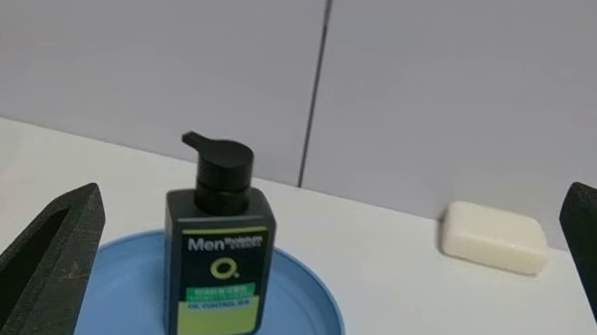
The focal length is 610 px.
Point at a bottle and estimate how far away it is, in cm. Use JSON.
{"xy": [221, 225], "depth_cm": 35.1}
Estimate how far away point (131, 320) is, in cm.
41.9
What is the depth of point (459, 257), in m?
0.534
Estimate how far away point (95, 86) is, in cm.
60.4
